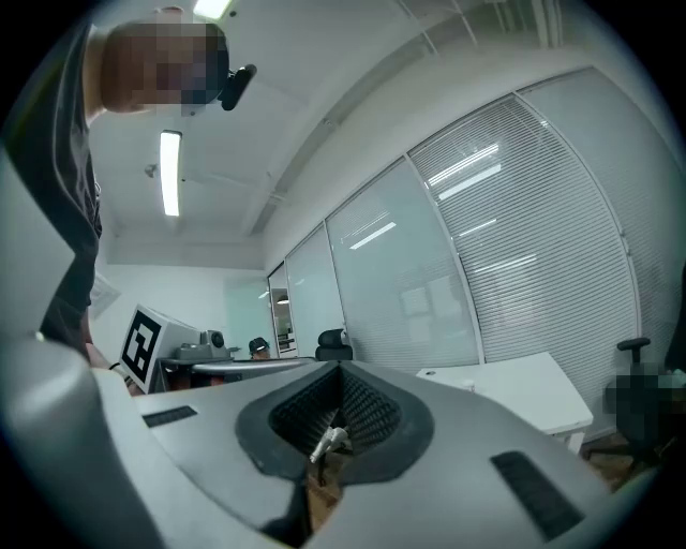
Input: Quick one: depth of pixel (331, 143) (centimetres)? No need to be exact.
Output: 171 cm.
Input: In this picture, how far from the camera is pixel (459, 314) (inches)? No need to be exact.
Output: 33 in.
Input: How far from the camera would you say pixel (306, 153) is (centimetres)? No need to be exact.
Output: 194 cm.
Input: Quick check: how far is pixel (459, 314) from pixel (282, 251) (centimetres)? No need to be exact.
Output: 243 cm.
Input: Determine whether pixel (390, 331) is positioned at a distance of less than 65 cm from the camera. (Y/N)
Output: N.
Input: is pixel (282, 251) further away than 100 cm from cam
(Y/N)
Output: Y.
